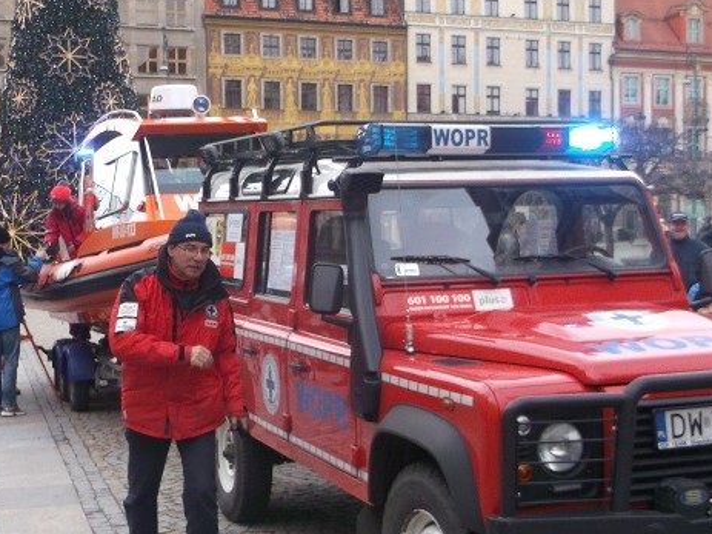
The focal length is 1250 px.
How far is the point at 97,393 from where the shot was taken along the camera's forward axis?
1412 cm

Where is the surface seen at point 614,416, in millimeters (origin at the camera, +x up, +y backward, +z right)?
(-548, -4595, 949)

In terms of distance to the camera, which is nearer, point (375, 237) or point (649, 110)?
point (375, 237)

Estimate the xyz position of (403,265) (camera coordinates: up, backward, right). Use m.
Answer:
(0.01, -5.91, 0.22)

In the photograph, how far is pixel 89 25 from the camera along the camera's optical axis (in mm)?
24375

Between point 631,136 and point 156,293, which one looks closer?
point 156,293

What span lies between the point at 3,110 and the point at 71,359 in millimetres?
12311

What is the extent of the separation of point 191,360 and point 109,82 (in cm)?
1935

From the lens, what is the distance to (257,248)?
24.7 feet

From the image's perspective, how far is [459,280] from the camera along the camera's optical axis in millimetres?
5894

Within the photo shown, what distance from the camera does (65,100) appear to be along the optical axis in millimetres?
24242

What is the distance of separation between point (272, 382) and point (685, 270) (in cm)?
547

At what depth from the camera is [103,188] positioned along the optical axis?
14064mm

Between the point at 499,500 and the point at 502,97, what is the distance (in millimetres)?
72554

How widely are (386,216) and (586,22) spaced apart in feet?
246

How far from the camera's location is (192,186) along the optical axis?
1369 centimetres

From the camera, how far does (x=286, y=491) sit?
8.99 meters

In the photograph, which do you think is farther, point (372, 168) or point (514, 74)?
point (514, 74)

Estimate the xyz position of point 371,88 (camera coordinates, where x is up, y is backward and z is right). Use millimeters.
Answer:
(10367, -73435, 893)

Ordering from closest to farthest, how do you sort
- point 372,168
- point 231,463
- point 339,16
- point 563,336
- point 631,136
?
point 563,336, point 372,168, point 231,463, point 631,136, point 339,16

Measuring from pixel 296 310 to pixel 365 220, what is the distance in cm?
100

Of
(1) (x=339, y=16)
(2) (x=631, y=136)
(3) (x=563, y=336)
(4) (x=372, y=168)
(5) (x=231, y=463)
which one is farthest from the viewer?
(1) (x=339, y=16)

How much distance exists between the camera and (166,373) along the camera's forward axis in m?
6.32
